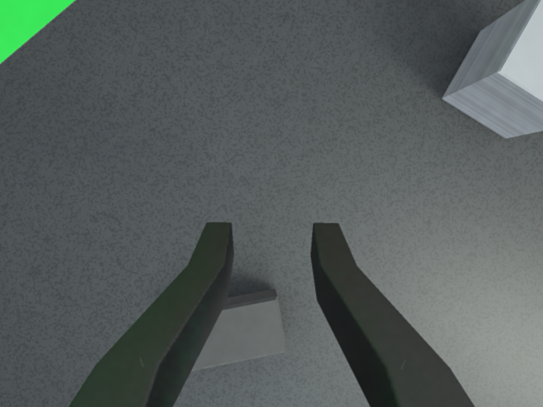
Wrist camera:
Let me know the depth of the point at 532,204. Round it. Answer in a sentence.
Relative to the camera, the point at 532,204 sits at a depth of 20 centimetres.

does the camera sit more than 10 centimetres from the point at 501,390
Yes.

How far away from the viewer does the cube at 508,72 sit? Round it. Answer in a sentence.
The cube at 508,72 lies at roughly 15 centimetres from the camera.

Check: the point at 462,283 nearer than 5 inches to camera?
No.

